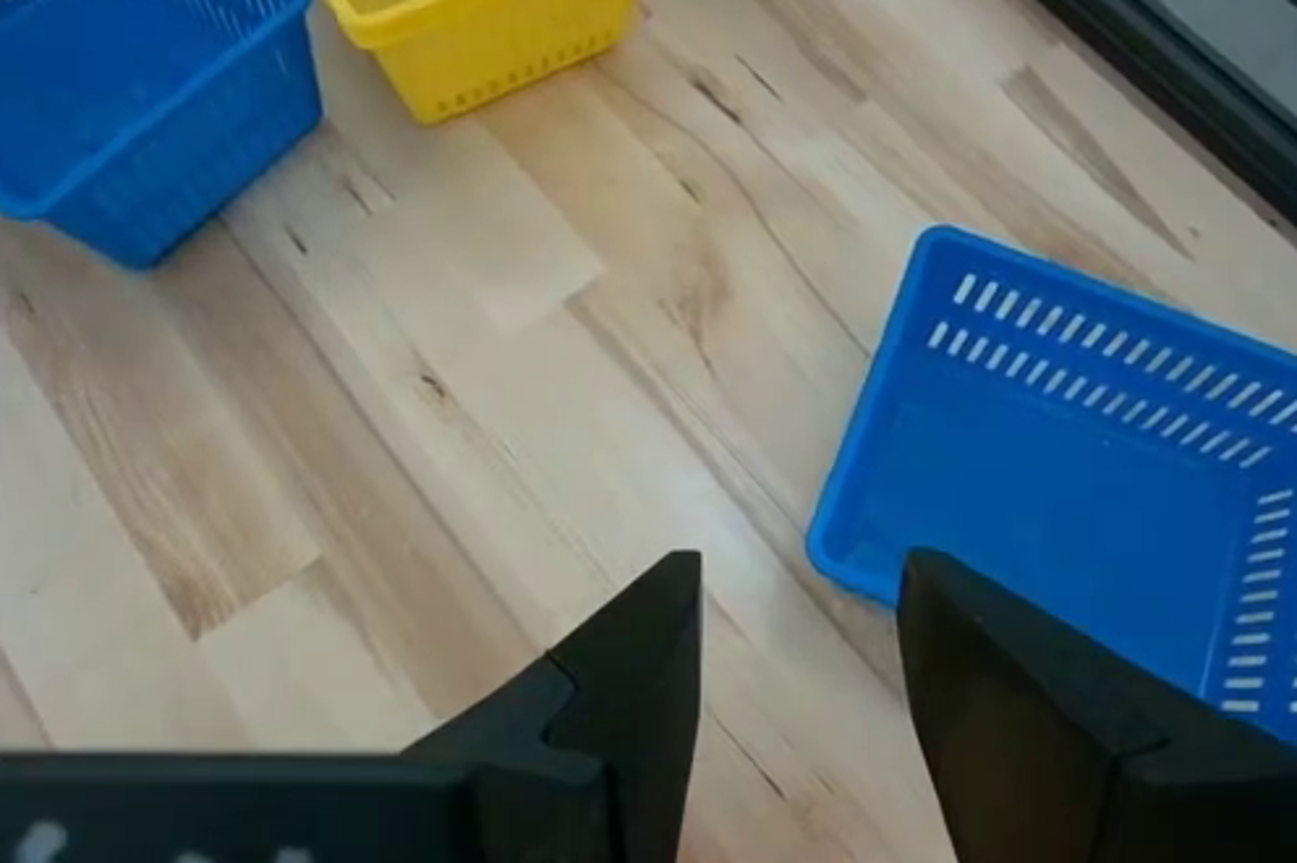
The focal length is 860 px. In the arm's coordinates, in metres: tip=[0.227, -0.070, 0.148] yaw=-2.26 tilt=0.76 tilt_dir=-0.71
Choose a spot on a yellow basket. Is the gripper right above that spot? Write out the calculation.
Yellow basket: at (477, 19)
Spot straight below the gripper: (744, 712)
Gap right in the image ≈ -0.089 m
Gap up in the image ≈ 0.214 m
Image right, in the arm's axes = (cos(yaw), sin(yaw)) = (cos(-2.26), sin(-2.26)) = (-0.636, -0.772)
Image up, in the arm's axes = (-sin(yaw), cos(yaw)) = (0.772, -0.636)
Move = gap right × image right + gap up × image up = -0.089 × (-0.636, -0.772) + 0.214 × (0.772, -0.636) = (0.222, -0.067) m
Goal = tip + move = (0.227, -0.070) + (0.222, -0.067) = (0.449, -0.137) m
Distance to move = √(0.222² + (-0.067)²) = 0.232 m
Lined up (within 0.02 m)? 0.232 ≥ 0.02, so no
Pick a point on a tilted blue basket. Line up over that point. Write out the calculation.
Tilted blue basket: at (1133, 513)
Spot straight below the gripper: (744, 712)
Gap right in the image ≈ 0.128 m
Gap up in the image ≈ 0.063 m
Image right, in the arm's axes = (cos(yaw), sin(yaw)) = (cos(-2.26), sin(-2.26)) = (-0.636, -0.772)
Image up, in the arm's axes = (-sin(yaw), cos(yaw)) = (0.772, -0.636)
Move = gap right × image right + gap up × image up = 0.128 × (-0.636, -0.772) + 0.063 × (0.772, -0.636) = (-0.033, -0.139) m
Goal = tip + move = (0.227, -0.070) + (-0.033, -0.139) = (0.194, -0.209) m
Distance to move = √((-0.033)² + (-0.139)²) = 0.143 m
Lined up before the move (within 0.02 m)? 0.143 ≥ 0.02, so no
